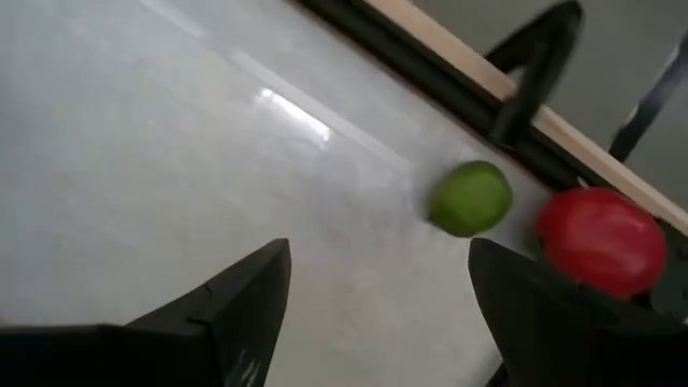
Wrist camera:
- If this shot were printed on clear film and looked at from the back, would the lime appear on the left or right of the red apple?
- Right.
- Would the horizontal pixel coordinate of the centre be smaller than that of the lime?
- Yes.
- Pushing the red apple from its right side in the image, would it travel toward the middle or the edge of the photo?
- The middle.
